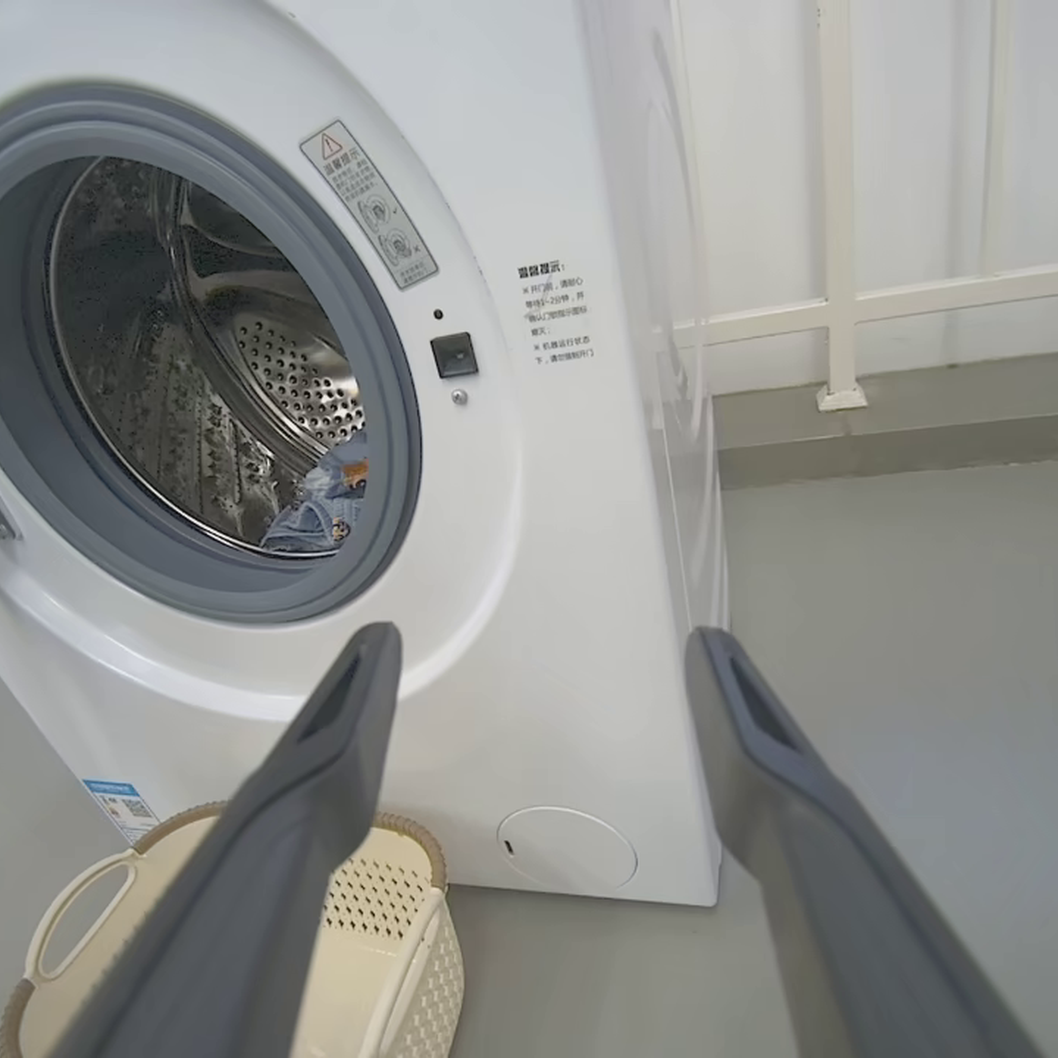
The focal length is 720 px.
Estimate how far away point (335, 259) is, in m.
0.370
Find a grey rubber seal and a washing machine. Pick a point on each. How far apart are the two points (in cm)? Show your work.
Grey rubber seal: at (68, 127), depth: about 37.0 cm
Washing machine: at (218, 276), depth: about 75.3 cm
Gap across the image: about 9.4 cm
Depth gap = 75.3 - 37.0 = 38.3 cm
Total distance = sqrt(gap across the image^2 + depth gap^2) = sqrt(9.4^2 + 38.3^2) = 39.4 cm
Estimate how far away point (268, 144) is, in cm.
35.1
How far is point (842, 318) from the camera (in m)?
1.058
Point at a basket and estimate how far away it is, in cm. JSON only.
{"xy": [387, 886], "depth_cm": 57.1}
